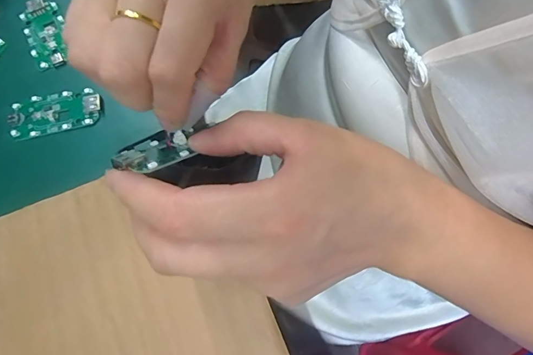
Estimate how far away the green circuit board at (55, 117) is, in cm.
26.9
